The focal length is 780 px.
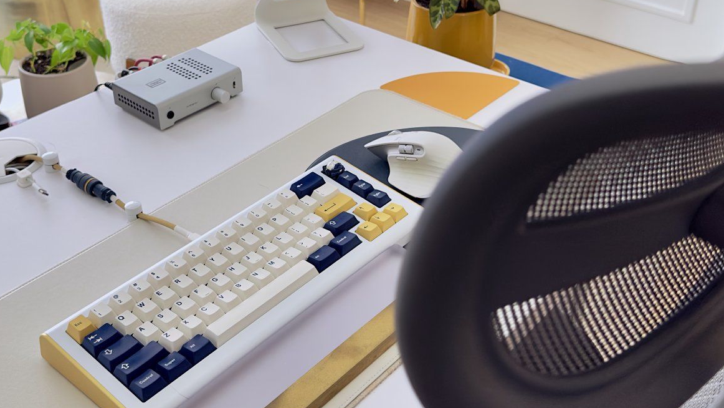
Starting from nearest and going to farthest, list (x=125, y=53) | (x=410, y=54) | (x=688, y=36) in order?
(x=410, y=54), (x=125, y=53), (x=688, y=36)

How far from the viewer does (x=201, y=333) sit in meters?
0.60

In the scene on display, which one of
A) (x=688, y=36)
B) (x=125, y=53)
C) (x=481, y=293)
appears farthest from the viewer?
(x=688, y=36)

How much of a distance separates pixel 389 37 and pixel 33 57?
2.05ft

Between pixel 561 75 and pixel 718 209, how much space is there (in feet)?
6.49

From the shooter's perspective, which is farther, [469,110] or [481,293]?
[469,110]

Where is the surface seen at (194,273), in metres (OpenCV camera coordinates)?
(-0.14, 0.06, 0.64)

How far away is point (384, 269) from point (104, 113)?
458 mm

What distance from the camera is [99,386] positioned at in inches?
22.5

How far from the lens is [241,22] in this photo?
83.9 inches

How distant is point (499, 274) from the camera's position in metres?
0.22

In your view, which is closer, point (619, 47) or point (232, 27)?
point (232, 27)

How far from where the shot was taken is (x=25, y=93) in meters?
1.25

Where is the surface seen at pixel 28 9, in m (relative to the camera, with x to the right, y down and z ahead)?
(-1.03, -0.60, 2.34)

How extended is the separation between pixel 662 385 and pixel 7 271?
1.99ft

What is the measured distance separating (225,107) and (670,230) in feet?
2.49

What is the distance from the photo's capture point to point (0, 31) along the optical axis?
2.42 m

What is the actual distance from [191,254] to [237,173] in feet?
0.65

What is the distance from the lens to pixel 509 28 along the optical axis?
9.09 ft

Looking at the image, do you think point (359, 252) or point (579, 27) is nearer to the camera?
point (359, 252)

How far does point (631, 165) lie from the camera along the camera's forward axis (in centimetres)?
22

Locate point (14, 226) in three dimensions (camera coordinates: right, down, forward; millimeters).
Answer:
(-344, 23, 763)

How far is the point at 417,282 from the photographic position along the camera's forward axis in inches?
8.1
